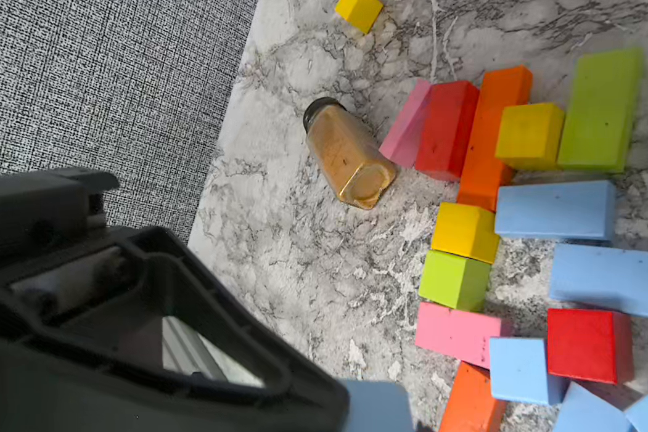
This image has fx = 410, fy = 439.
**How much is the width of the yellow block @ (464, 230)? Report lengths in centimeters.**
Approx. 4.0 cm.

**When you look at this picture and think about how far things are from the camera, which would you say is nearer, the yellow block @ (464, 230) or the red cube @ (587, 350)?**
The red cube.

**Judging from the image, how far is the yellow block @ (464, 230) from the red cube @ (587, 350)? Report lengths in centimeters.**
Approx. 9.1 cm.

